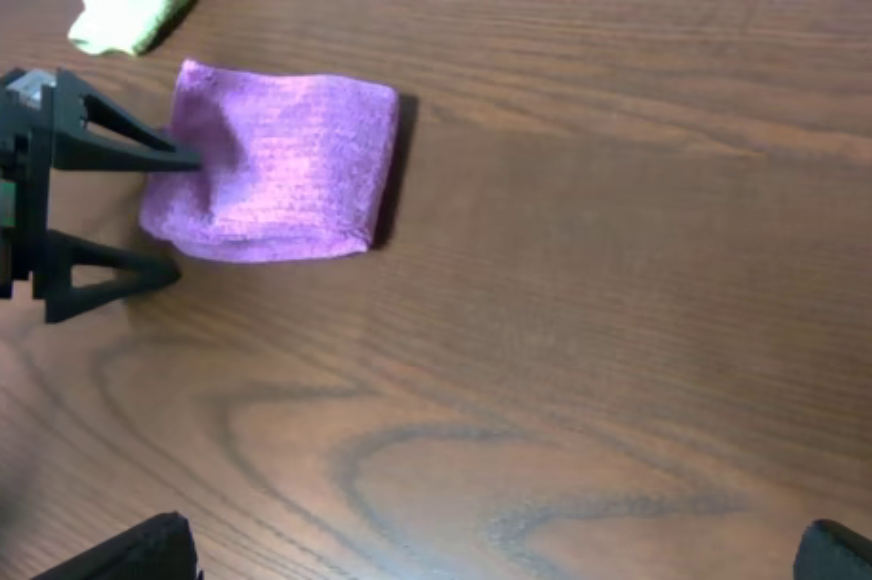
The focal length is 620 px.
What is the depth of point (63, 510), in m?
0.373
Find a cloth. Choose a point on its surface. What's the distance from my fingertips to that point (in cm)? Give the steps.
Where the fingertips would meet: at (487, 568), depth: about 9.5 cm
Cloth: at (292, 134), depth: about 37.4 cm
Forward = object depth - fingertip depth = 37.4 - 9.5 = 27.9 cm
Right of the fingertips: about -11.9 cm
Down from the fingertips: about -16.0 cm
Total distance = sqrt(forward^2 + right^2 + down^2) = sqrt(27.9^2 + (-11.9)^2 + (-16.0)^2) = 34.3 cm
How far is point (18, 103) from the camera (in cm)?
31.8
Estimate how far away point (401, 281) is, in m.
0.362
